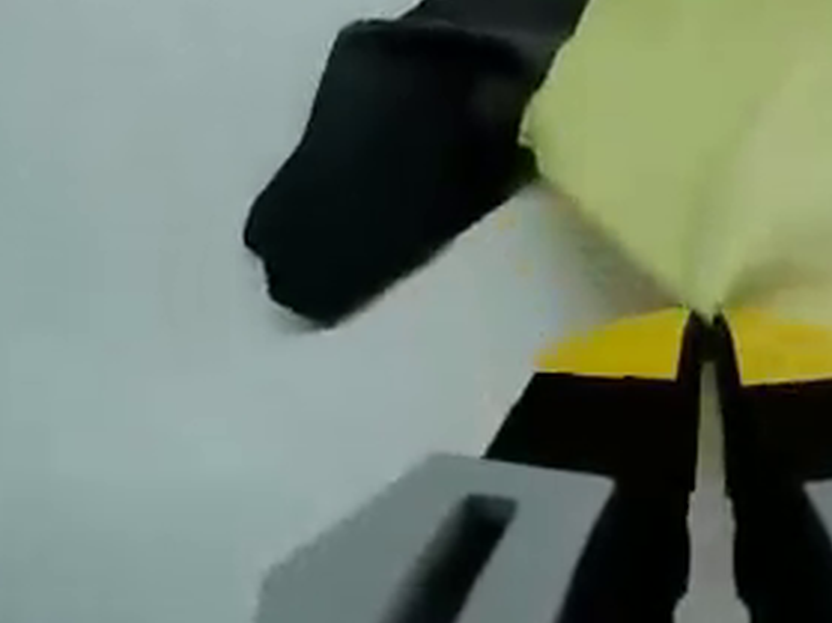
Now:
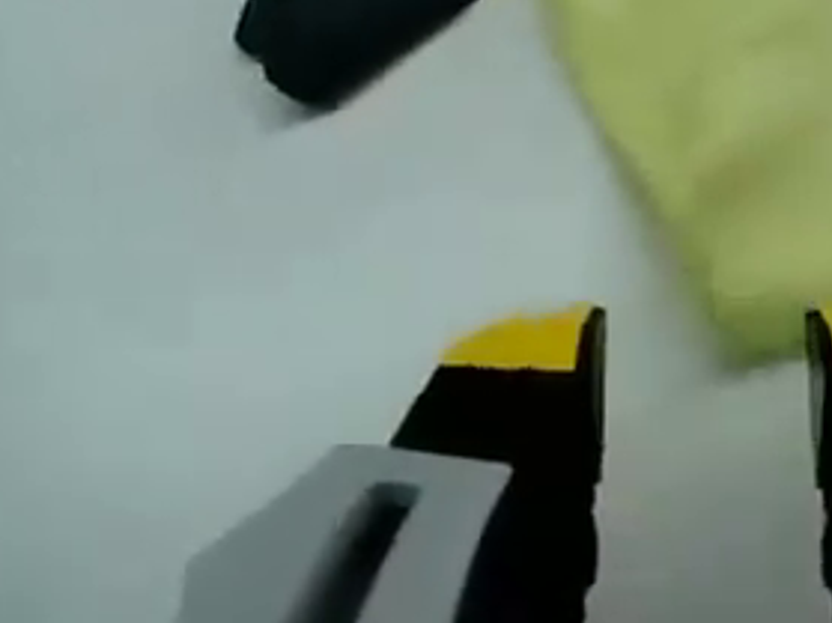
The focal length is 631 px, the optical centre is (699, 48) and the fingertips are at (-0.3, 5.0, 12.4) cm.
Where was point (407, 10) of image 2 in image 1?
[403, 230]
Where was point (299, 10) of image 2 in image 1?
[303, 220]
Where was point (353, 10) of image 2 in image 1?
[354, 223]
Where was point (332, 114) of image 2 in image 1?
[335, 329]
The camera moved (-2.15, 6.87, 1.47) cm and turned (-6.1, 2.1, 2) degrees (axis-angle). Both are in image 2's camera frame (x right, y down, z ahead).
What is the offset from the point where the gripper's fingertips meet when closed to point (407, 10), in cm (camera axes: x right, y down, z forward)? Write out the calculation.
Match in image 1: (403, 230)
Lens distortion: too large to triangulate
Depth by eye ≈ 20.9 cm
Right of the camera ≈ -10.5 cm
Down from the camera ≈ -1.4 cm
From the fingertips = (right, down, depth) - fingertips = (-10.5, -1.4, 20.9) - (-0.3, 5.0, 12.4) = (-10.2, -6.4, 8.5) cm
Between the fingers? no
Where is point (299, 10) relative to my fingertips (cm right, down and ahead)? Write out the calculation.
Match in image 1: (303, 220)
Lens distortion: too large to triangulate
Depth by eye ≈ 19.0 cm
Right of the camera ≈ -14.1 cm
Down from the camera ≈ -1.3 cm
From the fingertips = (right, down, depth) - fingertips = (-14.1, -1.3, 19.0) - (-0.3, 5.0, 12.4) = (-13.8, -6.3, 6.6) cm
Between the fingers? no
